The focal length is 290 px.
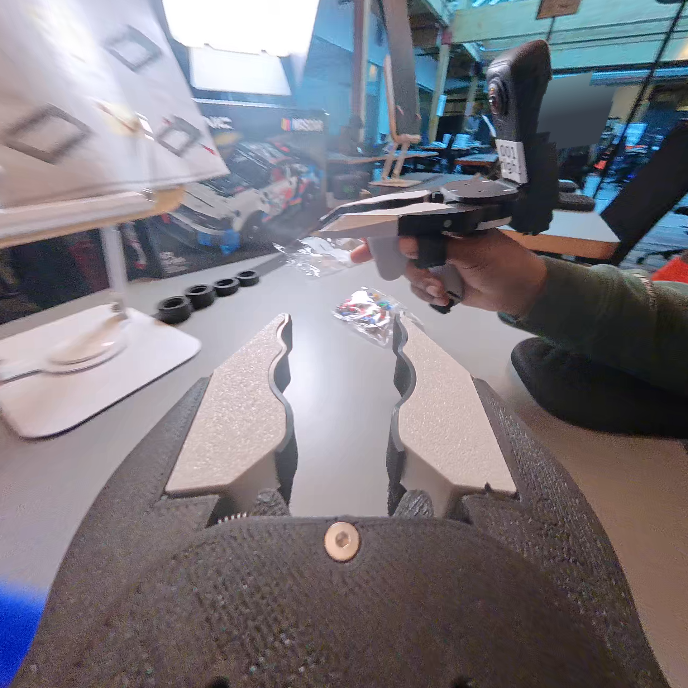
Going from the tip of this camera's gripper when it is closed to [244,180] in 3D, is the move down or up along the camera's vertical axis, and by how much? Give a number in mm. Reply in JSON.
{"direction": "up", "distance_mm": 292}

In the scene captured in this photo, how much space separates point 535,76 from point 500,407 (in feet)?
0.740

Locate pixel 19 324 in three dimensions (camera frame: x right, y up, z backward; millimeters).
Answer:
(-443, 27, -394)

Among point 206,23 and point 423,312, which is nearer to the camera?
point 423,312

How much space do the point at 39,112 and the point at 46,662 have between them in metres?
0.374

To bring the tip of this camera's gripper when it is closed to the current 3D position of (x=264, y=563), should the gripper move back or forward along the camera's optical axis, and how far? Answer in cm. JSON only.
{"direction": "back", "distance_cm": 10.5}

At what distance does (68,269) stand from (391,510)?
191.4cm

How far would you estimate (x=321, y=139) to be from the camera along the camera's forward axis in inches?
23.81

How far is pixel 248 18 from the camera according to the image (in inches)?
19.01

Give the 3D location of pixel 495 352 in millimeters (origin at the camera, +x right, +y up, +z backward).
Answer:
(187, -10, -356)

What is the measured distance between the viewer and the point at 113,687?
0.036 meters

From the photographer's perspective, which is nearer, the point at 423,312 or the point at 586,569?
the point at 586,569

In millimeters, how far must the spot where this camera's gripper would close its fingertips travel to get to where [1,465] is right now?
300

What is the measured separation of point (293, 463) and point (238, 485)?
15.9 centimetres

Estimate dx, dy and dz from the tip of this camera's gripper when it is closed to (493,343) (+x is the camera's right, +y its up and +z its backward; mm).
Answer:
(192, -14, -218)

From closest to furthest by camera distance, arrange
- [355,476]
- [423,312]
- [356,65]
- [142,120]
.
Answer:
1. [355,476]
2. [142,120]
3. [423,312]
4. [356,65]

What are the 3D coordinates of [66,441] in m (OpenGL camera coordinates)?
(-0.236, -0.083, -0.246)

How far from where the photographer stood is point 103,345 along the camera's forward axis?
34.0cm

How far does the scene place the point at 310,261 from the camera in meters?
0.575

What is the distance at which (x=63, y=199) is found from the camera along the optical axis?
0.248 meters

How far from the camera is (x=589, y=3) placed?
3893mm

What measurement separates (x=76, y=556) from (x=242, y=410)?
0.130ft

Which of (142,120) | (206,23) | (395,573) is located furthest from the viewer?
(206,23)

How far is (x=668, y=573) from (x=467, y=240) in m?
0.251

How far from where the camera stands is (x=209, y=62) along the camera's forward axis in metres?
0.527

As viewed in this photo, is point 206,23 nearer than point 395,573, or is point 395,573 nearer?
point 395,573

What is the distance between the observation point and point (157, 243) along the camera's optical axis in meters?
0.497
